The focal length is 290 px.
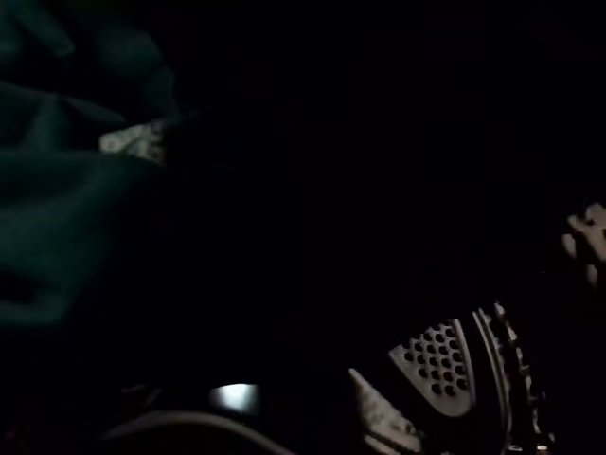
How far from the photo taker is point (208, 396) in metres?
0.124

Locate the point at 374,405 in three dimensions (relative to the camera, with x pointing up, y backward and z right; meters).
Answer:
(-0.086, -0.144, 0.032)

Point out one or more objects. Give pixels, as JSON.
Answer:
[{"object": "teal cloth", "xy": [56, 218]}, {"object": "perforated drum wall", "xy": [436, 355]}]

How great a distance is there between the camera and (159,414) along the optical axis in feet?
0.399

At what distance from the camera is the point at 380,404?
14.4 centimetres

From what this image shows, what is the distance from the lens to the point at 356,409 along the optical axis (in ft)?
0.453

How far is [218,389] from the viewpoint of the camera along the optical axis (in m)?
0.126

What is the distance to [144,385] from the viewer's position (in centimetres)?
12.0

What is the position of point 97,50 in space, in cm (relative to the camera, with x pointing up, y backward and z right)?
(5.5, -8.6, -6.4)

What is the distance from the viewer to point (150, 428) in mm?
117

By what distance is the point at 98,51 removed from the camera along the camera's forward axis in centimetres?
8.7
